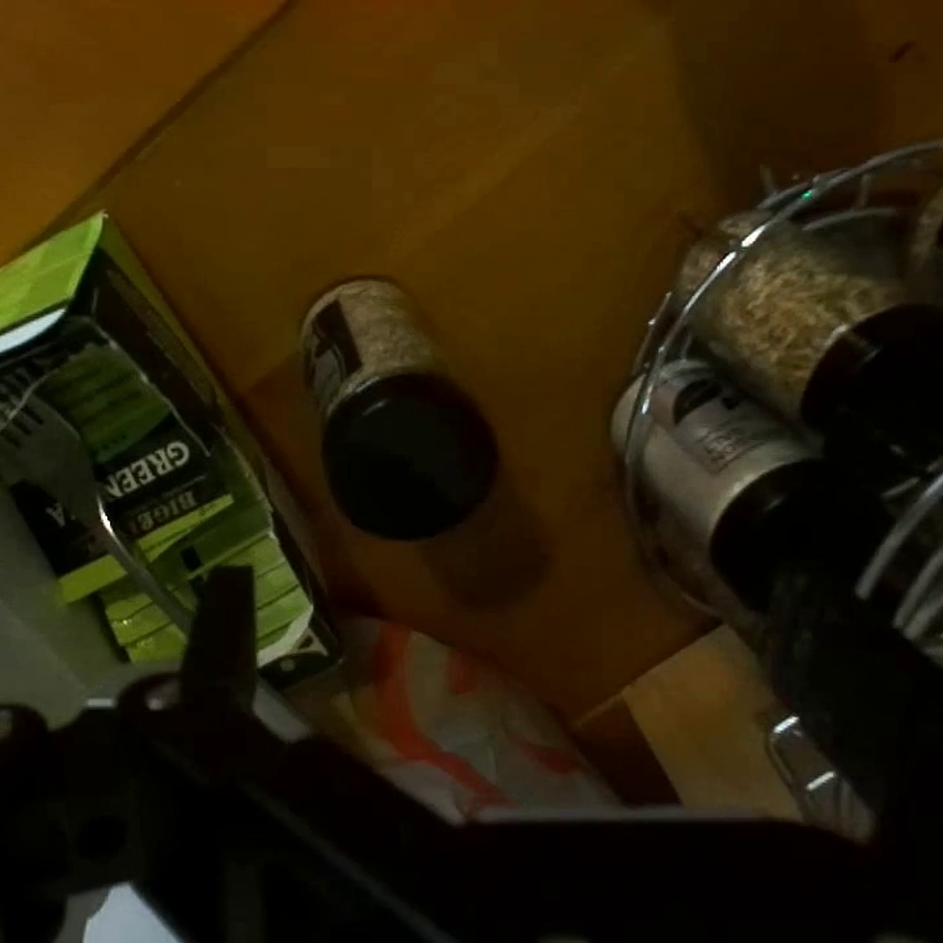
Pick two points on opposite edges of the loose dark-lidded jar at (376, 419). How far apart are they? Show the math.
Physical size ≈ 3.8 cm
Edges: (321, 455), (447, 373)
Apparent size = √((447 - 321)² + (455 - 373)²) = 150 px
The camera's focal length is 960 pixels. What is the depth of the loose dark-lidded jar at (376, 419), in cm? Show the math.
Depth = focal length · physical size / apparent size = 960 · 3.8 / 150 = 24.3 cm
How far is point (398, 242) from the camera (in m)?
0.303
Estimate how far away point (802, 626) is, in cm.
14.8
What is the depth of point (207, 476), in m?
0.273
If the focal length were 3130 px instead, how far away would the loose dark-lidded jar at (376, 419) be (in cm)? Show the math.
Depth = focal length · physical size / apparent size = 3130 · 3.8 / 150 = 79.3 cm
